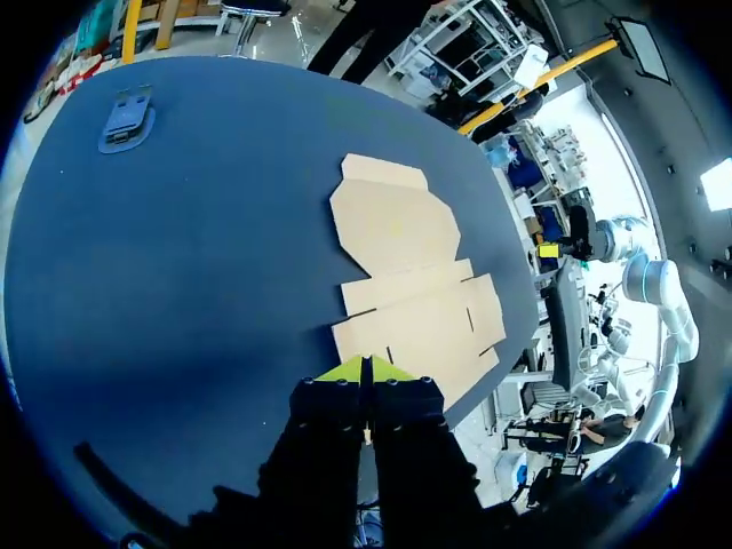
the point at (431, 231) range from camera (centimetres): 38.6
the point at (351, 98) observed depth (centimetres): 38.4
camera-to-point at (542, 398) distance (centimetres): 139.2
